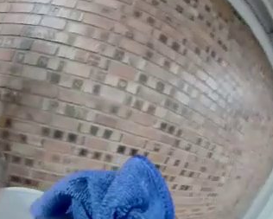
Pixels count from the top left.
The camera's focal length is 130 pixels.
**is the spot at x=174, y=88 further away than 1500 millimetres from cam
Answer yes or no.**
no

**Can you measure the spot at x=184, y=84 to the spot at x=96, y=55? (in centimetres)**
49.3 centimetres

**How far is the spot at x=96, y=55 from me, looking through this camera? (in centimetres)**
57.9 centimetres

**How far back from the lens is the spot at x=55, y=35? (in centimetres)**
50.4 centimetres

